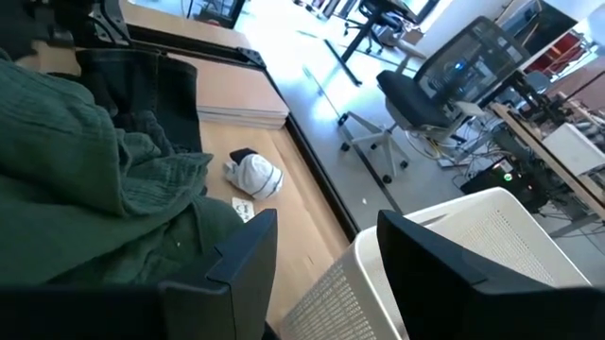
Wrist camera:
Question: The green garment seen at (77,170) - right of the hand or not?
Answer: no

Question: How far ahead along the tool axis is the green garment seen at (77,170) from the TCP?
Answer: 0.073 metres

